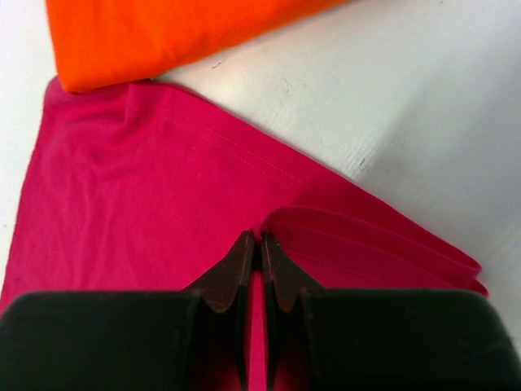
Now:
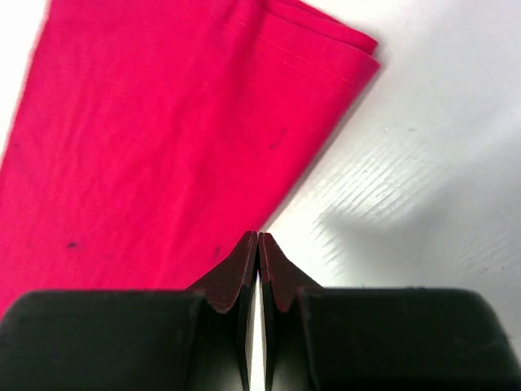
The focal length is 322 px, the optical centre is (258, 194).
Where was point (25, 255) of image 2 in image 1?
out of view
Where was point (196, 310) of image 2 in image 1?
on the gripper
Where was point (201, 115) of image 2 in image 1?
hidden
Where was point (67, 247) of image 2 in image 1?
out of view
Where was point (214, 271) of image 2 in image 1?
on the gripper
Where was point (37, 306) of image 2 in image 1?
on the gripper
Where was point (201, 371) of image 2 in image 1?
on the gripper
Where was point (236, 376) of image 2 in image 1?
on the gripper
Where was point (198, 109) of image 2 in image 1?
hidden
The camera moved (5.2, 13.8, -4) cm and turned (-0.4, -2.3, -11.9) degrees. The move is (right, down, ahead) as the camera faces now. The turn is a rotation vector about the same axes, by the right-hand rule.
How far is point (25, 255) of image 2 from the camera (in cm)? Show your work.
In image 1: out of view, so can't triangulate
Depth ≈ 36.1 cm
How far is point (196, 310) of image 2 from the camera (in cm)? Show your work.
In image 1: it moves with the camera, so can't triangulate
Depth ≈ 3.7 cm
